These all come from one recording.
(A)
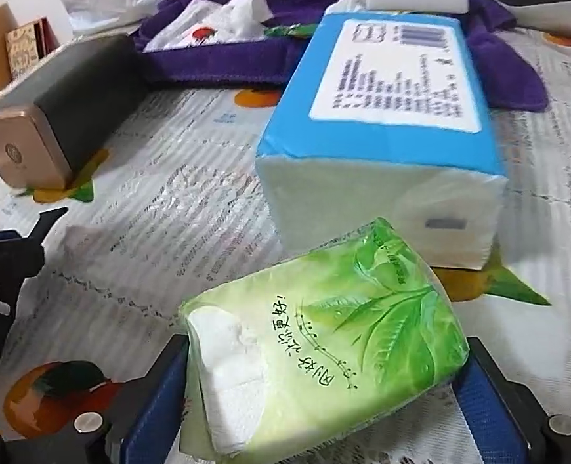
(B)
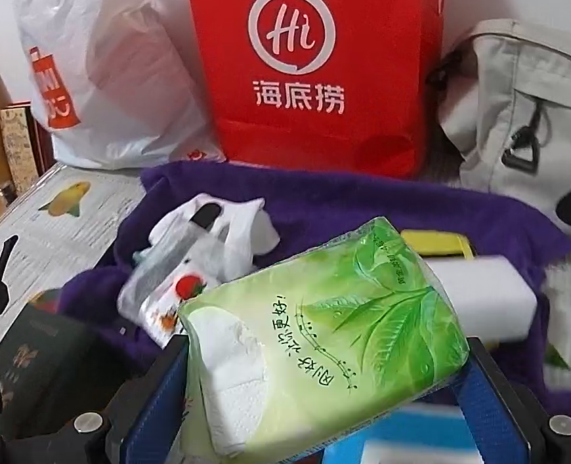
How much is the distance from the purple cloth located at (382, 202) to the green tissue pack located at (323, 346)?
262 mm
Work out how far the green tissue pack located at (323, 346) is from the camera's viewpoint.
101 mm
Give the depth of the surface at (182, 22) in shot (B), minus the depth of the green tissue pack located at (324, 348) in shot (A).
386 mm
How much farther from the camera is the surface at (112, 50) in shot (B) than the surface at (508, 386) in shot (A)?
274 mm
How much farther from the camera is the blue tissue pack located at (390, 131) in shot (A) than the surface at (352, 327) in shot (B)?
31 mm
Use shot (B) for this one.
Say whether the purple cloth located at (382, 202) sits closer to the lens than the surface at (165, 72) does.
Yes
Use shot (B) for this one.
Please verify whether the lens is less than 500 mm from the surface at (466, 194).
Yes
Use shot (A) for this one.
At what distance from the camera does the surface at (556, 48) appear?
315 mm
